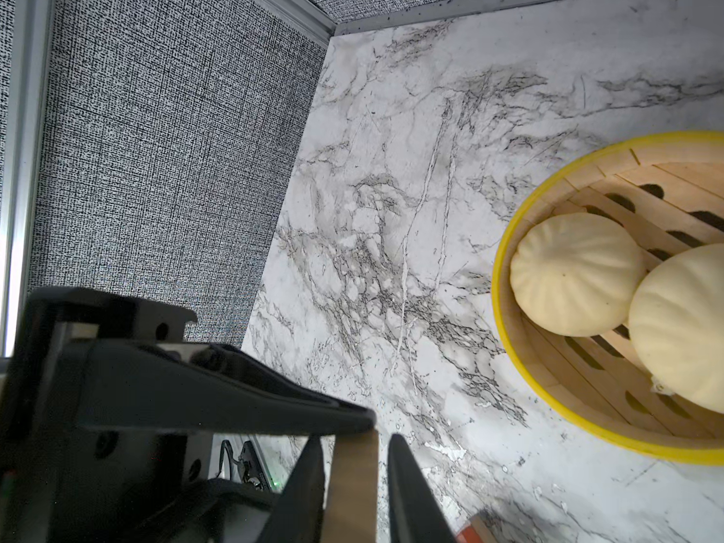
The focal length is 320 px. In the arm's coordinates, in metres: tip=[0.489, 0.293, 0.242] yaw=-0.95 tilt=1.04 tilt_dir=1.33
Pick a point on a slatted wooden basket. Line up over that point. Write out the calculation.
Slatted wooden basket: pixel (691, 188)
Going straight down, the gripper lands at: (354, 451)
Error right in the picture ≈ 0.083 m
Error up in the picture ≈ 0.113 m
Picture right, in the arm's axes = (cos(yaw), sin(yaw)) = (cos(-0.95), sin(-0.95)) = (0.582, -0.813)
Picture up, in the arm's axes = (-sin(yaw), cos(yaw)) = (0.813, 0.582)
Move = error right * picture right + error up * picture up = 0.083 * (0.582, -0.813) + 0.113 * (0.813, 0.582) = (0.140, -0.002) m
New position = tip + move = (0.489, 0.293) + (0.140, -0.002) = (0.629, 0.291) m
Distance to move = sqrt(0.140^2 + (-0.002)^2) = 0.140 m
Lined up before the move (within 0.02 m)? 0.140 >= 0.02, so no
